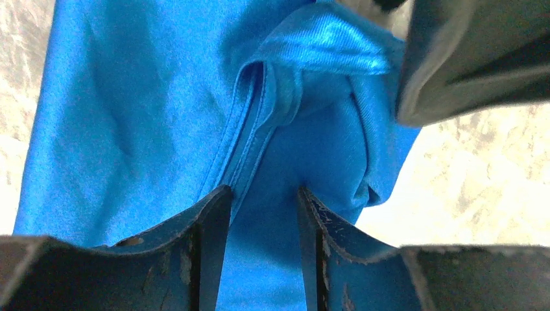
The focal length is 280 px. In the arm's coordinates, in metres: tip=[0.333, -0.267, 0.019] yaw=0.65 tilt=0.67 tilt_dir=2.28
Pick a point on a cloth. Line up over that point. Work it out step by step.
Cloth: at (207, 93)
Where the gripper would land: (262, 190)
Gap right in the picture ≈ -0.028 m
Gap up in the picture ≈ 0.050 m
Picture right, in the arm's axes = (cos(yaw), sin(yaw)) = (cos(0.65), sin(0.65)) = (0.796, 0.605)
Picture up, in the arm's axes = (-sin(yaw), cos(yaw)) = (-0.605, 0.796)
Move = gap right × picture right + gap up × picture up = -0.028 × (0.796, 0.605) + 0.050 × (-0.605, 0.796) = (-0.053, 0.023) m
Target = tip + move = (0.333, -0.267) + (-0.053, 0.023) = (0.280, -0.244) m
Distance to move = √((-0.053)² + 0.023²) = 0.058 m
Lined up already (within 0.02 m)? 0.058 ≥ 0.02, so no
